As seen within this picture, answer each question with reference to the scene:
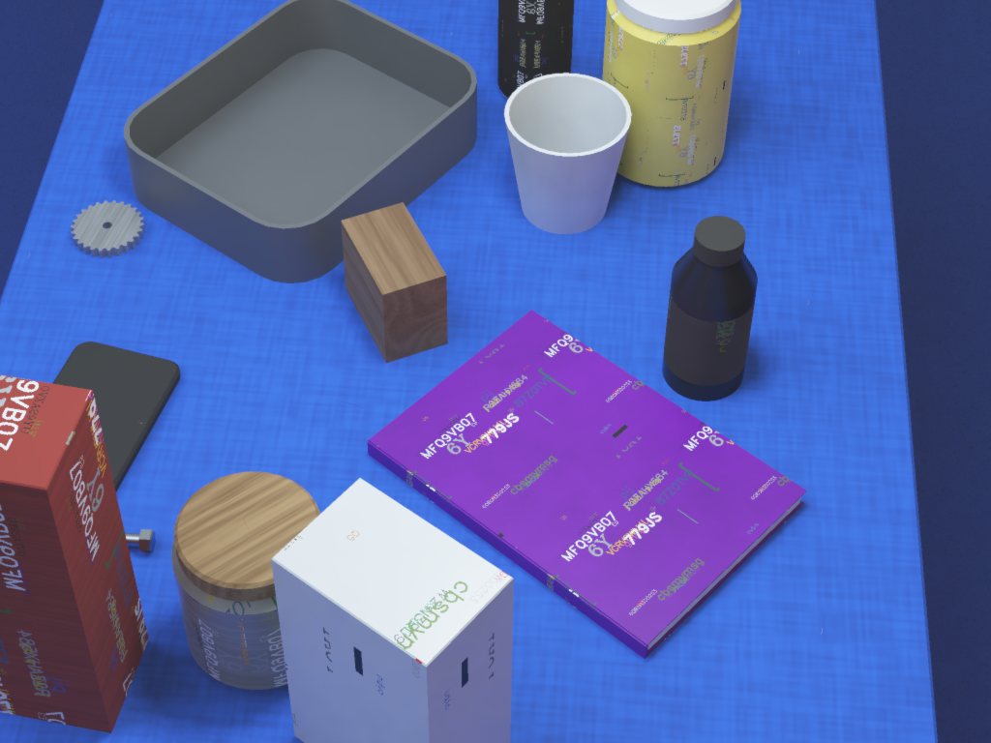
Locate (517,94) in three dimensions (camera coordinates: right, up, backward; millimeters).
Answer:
(14, 184, -1288)

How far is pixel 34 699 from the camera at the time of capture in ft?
3.426

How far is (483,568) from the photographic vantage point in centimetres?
93.0

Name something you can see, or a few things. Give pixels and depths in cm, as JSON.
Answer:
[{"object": "bin", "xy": [301, 134], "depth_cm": 137.8}, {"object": "bottle", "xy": [709, 312], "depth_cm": 115.7}]

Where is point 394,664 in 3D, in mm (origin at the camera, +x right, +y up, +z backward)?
(-48, -138, -914)

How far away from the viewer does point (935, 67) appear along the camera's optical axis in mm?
2561

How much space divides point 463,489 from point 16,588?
0.952 ft

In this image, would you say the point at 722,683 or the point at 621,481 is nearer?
the point at 722,683

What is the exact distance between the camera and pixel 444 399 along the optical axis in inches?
47.22

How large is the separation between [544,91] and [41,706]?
0.528m

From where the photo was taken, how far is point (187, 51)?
4.738ft

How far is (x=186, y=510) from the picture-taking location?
1.034 meters

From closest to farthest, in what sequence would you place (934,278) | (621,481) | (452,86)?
(621,481)
(452,86)
(934,278)

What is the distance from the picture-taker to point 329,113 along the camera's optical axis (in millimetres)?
1393

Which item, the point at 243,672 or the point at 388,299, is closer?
the point at 243,672

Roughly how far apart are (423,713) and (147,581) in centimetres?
26.0

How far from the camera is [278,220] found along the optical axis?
1.320m

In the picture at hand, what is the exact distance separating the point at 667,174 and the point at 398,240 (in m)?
0.216
